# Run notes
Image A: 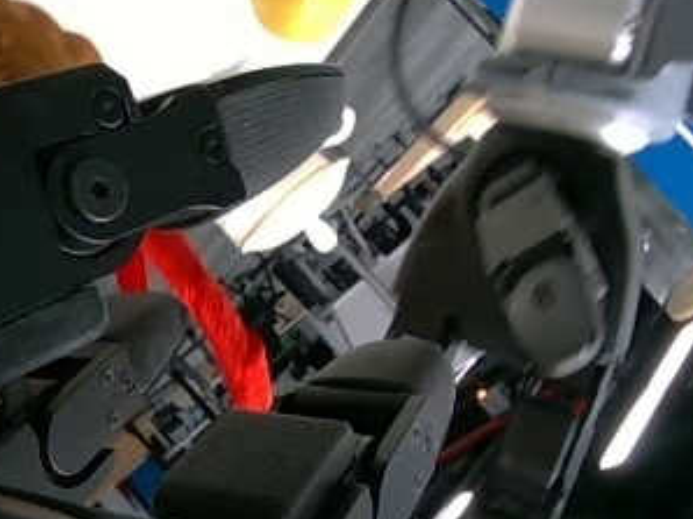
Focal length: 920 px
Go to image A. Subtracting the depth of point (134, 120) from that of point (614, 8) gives 0.248 meters.
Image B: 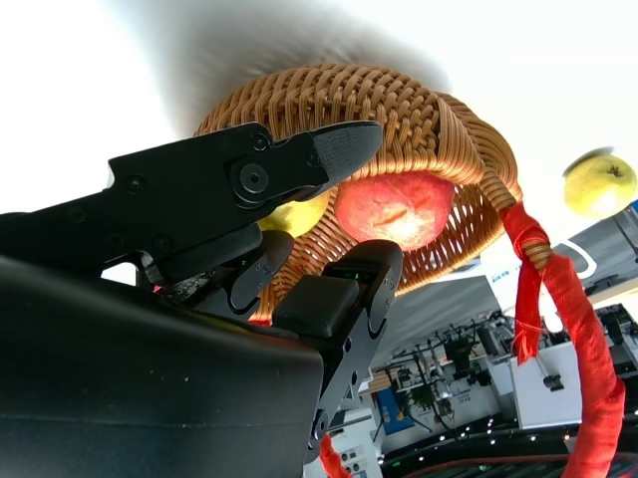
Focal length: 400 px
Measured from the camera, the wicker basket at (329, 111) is 0.159 meters away.
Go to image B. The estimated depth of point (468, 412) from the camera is 4.859 meters.
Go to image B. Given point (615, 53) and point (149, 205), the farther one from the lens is point (615, 53).
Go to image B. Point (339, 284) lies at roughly 0.119 meters from the camera.
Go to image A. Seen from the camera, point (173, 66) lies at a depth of 0.553 meters.
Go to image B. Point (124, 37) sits 0.172 meters from the camera.
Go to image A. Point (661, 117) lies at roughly 0.344 meters from the camera.
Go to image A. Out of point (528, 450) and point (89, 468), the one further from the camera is point (528, 450).
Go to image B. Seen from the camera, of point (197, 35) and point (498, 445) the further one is point (498, 445).
